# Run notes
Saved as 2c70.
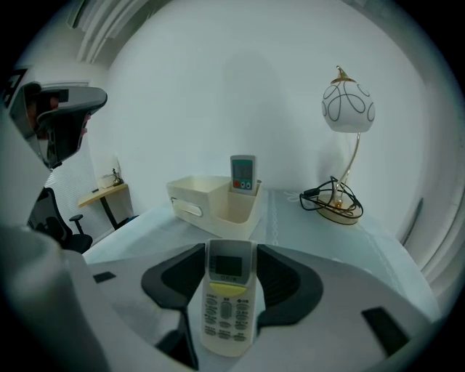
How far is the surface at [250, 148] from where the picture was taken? 44.8 cm.
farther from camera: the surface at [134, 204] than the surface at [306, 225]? Yes.
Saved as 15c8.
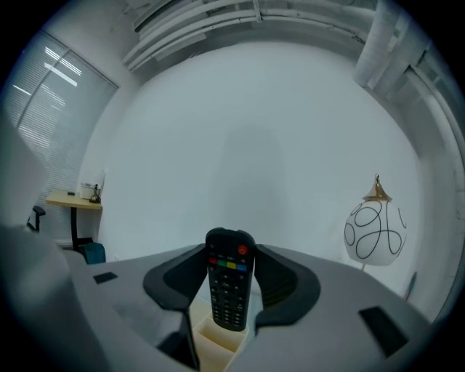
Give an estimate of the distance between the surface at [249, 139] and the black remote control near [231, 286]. 44.2 cm.
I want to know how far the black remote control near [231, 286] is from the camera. 8.6 cm.
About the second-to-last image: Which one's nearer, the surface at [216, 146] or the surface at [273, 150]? The surface at [273, 150].
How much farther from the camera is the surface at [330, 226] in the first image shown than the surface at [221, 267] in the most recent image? 12.6 cm.
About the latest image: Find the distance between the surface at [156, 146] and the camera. 55.6 cm.
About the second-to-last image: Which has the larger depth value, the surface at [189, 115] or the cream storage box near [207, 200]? The surface at [189, 115].
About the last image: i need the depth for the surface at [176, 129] 53.4 cm.
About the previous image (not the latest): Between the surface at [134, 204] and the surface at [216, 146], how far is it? 133.0 cm.
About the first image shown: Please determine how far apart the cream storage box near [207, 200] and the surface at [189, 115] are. 51.6 cm.
